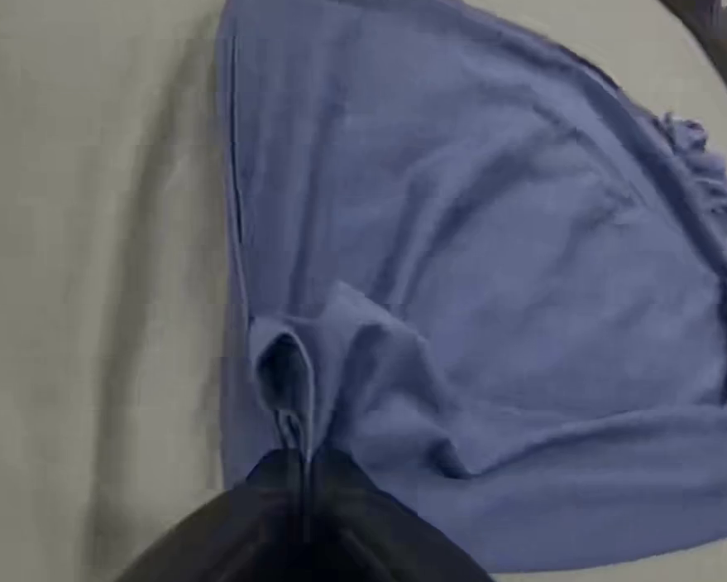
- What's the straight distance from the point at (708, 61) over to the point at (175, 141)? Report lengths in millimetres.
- Approximately 1391 millimeters.
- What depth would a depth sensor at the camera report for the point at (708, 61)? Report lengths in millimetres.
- The camera is 956 millimeters from the point at (708, 61).
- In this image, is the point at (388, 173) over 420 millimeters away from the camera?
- No.
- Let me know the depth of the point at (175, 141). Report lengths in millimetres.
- Its depth is about 187 millimeters.
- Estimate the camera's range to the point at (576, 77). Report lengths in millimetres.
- Somewhere near 341 millimeters.
